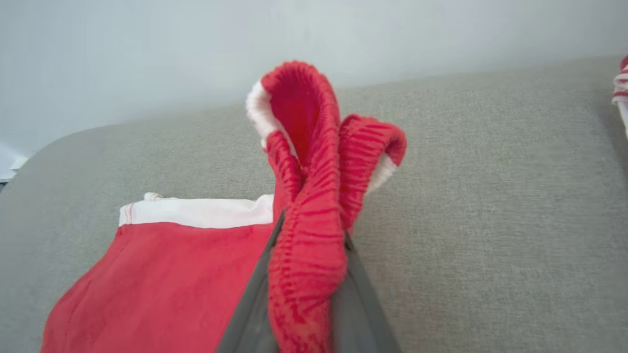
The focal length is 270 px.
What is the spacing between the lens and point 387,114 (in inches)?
10.86

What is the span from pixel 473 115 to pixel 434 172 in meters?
0.08

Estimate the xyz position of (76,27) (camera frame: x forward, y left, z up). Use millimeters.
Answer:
(495, 426, 268)

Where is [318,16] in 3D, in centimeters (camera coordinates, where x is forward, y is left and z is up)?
(42.0, -0.7, 23.7)

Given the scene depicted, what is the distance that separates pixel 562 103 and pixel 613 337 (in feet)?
0.62

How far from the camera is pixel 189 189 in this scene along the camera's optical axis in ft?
0.92

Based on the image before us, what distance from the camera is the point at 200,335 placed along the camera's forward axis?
0.550ft

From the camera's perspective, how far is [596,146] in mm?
190

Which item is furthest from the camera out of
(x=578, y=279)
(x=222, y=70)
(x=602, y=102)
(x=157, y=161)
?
(x=222, y=70)

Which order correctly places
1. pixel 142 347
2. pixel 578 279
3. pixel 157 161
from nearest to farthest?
pixel 578 279, pixel 142 347, pixel 157 161

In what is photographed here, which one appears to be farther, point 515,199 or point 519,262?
point 515,199

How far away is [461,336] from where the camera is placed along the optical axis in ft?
0.47

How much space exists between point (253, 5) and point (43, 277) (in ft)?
1.44

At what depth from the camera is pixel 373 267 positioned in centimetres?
17.8

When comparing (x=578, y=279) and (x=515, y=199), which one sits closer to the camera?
(x=578, y=279)

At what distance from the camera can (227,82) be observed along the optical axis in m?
0.53

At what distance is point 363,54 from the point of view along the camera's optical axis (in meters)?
0.45

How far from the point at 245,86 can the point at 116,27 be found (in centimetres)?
23.6

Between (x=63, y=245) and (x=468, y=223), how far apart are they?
0.40 meters

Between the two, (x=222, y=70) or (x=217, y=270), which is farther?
(x=222, y=70)

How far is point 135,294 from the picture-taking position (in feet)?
0.66

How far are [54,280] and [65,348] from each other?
0.11 metres

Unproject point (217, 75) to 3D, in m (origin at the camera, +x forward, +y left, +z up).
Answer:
(0.527, 0.180, 0.190)
